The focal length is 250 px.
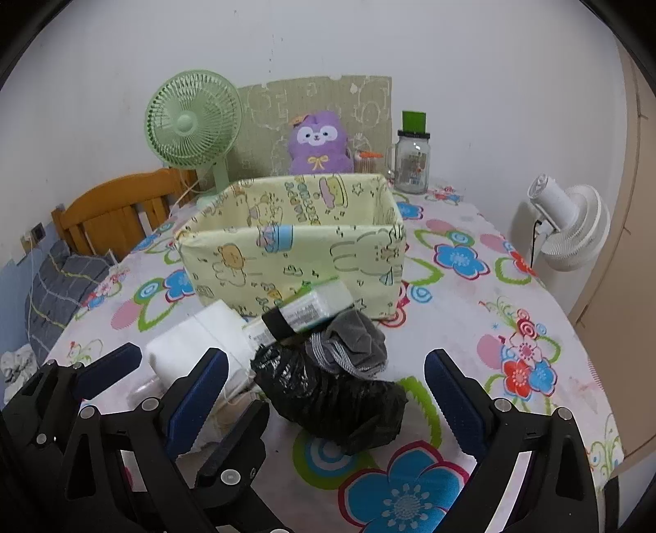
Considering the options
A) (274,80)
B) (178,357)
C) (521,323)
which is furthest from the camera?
(274,80)

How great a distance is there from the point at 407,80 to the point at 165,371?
718 millimetres

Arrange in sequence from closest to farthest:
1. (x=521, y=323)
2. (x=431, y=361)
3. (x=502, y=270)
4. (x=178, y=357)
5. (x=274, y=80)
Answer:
(x=431, y=361) → (x=178, y=357) → (x=521, y=323) → (x=502, y=270) → (x=274, y=80)

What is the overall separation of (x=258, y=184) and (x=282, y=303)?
0.201 m

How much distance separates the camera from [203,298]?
0.759 feet

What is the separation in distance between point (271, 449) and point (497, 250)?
1.256ft

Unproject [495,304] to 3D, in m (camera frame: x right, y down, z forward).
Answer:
(0.187, 0.026, 0.234)

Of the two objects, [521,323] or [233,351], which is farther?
[521,323]

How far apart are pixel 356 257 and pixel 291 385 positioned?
101mm

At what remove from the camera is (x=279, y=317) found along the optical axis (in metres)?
0.165

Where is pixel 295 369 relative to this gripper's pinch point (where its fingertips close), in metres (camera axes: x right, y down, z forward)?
(-0.021, 0.020, 0.025)

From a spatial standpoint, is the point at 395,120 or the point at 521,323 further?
the point at 395,120

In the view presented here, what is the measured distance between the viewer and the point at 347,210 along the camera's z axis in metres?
0.311

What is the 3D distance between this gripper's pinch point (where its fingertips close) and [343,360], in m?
0.030

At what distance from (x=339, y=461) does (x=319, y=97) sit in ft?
2.247

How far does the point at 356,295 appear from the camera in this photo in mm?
211

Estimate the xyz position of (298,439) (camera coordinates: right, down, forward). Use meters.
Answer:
(-0.019, 0.109, 0.149)

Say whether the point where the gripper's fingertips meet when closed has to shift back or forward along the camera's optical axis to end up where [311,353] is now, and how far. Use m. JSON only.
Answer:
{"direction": "forward", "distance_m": 0.036}

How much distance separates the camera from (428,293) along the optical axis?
25.7 centimetres

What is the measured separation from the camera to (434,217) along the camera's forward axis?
16.20 inches

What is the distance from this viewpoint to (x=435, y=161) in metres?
0.585

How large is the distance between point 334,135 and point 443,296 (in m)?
0.433

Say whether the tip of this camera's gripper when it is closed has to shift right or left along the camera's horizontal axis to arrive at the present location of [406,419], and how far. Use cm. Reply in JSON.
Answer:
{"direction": "right", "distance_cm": 5.7}

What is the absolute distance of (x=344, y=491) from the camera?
0.117 m

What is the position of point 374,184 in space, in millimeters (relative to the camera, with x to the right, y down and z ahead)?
(59, -118, 291)

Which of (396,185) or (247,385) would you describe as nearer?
(247,385)

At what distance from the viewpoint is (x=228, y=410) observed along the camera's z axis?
15.2cm
